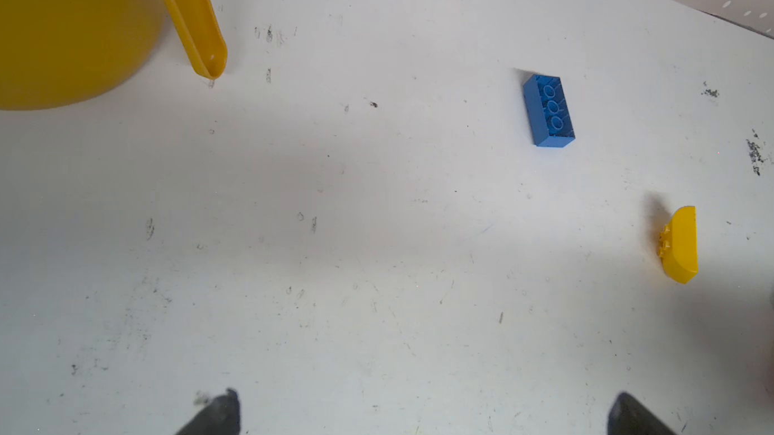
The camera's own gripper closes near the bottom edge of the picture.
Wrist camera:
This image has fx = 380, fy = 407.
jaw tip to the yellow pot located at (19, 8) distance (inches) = 9.3
